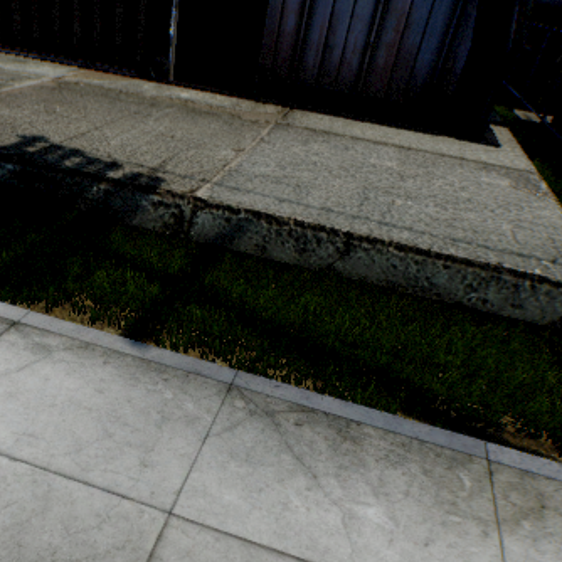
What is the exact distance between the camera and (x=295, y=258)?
618cm

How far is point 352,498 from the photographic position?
3.26m

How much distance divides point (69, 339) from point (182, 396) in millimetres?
1106

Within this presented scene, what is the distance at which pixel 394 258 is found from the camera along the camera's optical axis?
19.6ft

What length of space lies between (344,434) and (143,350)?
168 centimetres

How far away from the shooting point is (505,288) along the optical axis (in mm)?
5909

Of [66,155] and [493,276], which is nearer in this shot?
[493,276]

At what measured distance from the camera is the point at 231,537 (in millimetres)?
2797

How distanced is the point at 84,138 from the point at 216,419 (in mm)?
5156

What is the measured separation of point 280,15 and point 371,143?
11.1ft

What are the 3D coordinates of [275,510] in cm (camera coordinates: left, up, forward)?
(3, -136, 304)

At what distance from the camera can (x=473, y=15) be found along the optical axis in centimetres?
1075

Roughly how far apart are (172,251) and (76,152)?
6.54 ft

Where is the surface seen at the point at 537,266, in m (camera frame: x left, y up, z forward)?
(-2.51, 0.07, 5.99)

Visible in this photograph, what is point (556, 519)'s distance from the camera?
3503mm

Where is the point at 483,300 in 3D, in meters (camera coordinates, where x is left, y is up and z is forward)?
(-2.04, -0.26, 6.00)

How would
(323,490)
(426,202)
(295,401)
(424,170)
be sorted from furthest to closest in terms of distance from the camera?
(424,170)
(426,202)
(295,401)
(323,490)

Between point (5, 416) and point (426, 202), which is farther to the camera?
point (426, 202)

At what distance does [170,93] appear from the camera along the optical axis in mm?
10950

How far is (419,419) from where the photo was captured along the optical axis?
443cm

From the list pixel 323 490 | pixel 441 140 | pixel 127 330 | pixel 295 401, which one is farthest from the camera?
pixel 441 140

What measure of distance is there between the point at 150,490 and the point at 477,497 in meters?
2.10

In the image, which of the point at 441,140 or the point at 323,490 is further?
the point at 441,140
